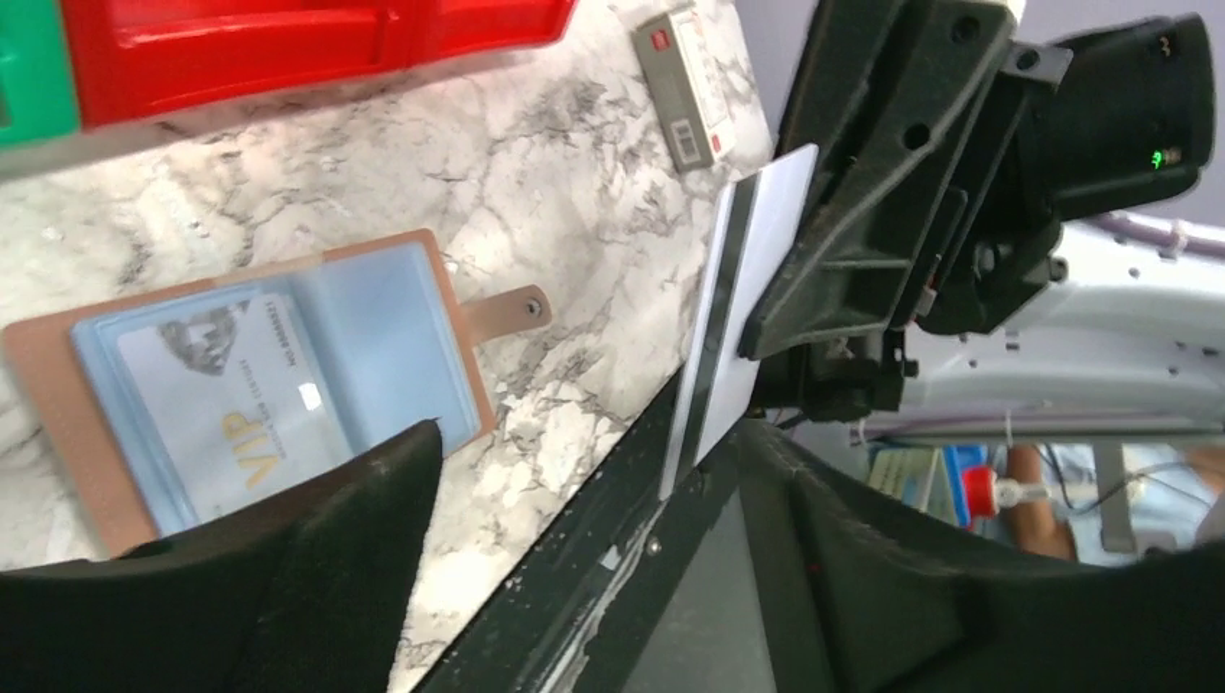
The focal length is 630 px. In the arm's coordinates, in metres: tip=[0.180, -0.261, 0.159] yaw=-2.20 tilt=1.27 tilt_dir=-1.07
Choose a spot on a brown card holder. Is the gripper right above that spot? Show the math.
Brown card holder: pixel (39, 350)
Where the gripper would land: (290, 442)
Gap right in the picture: about -0.072 m
Gap up in the picture: about 0.026 m
Picture right, in the arm's axes = (cos(yaw), sin(yaw)) = (cos(-2.20), sin(-2.20)) = (-0.589, -0.808)
Picture up, in the arm's axes = (-sin(yaw), cos(yaw)) = (0.808, -0.589)
Move = gap right * picture right + gap up * picture up = -0.072 * (-0.589, -0.808) + 0.026 * (0.808, -0.589) = (0.063, 0.043) m
Target = tip + move = (0.180, -0.261) + (0.063, 0.043) = (0.243, -0.218) m
Distance to move = sqrt(0.063^2 + 0.043^2) = 0.076 m
Lined up (within 0.02 m)? 0.076 >= 0.02, so no
